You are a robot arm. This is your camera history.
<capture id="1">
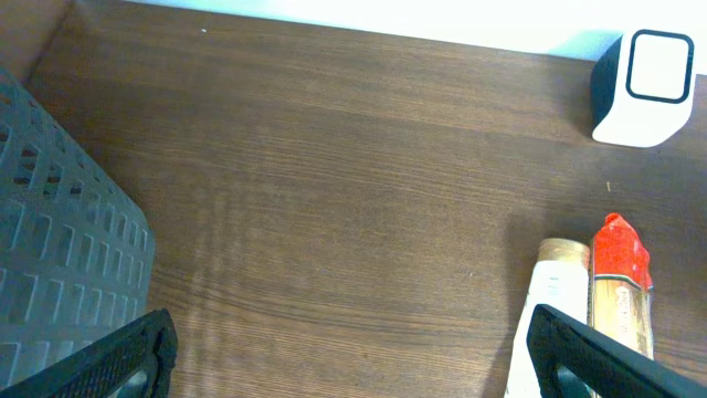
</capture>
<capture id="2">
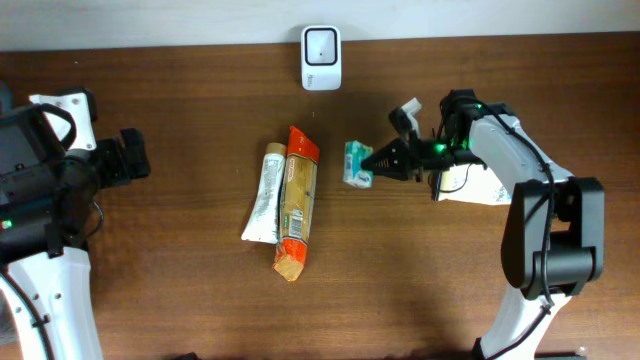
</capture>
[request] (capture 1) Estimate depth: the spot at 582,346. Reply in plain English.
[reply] Its depth is about 73 mm.
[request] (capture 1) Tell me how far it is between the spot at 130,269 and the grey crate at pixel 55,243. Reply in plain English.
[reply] Looks like 119 mm.
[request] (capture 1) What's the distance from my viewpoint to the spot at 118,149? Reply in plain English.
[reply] Looks like 455 mm.
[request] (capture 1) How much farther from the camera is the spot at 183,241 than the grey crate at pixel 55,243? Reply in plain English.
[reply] About 173 mm further away.
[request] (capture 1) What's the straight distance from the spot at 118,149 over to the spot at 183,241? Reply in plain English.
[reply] Roughly 159 mm in a straight line.
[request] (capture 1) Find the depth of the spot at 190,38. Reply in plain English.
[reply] The spot at 190,38 sits about 526 mm away.
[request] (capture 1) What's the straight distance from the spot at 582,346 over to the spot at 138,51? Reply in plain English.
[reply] My estimate is 621 mm.
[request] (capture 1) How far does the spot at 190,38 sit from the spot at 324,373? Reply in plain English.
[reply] Looks like 494 mm.
